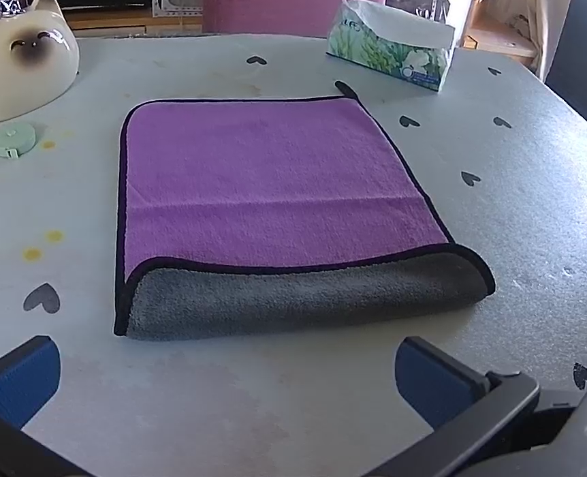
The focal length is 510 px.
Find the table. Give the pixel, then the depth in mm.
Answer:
(297, 407), 319 mm

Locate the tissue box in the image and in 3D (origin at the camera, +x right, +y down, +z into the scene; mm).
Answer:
[393,53], at (144, -254, 667)

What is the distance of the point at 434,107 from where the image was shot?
65.6 centimetres

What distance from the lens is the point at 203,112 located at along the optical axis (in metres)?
0.547

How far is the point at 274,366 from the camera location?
1.110ft

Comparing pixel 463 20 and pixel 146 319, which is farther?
pixel 463 20

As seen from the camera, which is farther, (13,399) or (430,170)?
(430,170)

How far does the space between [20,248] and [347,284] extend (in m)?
0.264

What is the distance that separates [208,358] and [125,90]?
37.8cm

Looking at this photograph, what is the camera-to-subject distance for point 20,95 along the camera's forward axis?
484 millimetres

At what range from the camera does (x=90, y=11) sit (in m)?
1.929

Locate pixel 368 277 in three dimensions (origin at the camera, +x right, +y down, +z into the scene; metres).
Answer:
(0.059, 0.030, 0.392)

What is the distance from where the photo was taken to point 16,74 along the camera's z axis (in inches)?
18.32

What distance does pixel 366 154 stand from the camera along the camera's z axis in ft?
1.758

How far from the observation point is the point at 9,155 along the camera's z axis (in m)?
0.447

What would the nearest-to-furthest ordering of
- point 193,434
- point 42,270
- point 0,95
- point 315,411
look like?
point 193,434
point 315,411
point 42,270
point 0,95

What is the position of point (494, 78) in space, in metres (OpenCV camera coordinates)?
(0.343, -0.263, 0.779)

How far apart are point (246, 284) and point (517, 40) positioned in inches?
116.47

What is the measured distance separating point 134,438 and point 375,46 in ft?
1.923
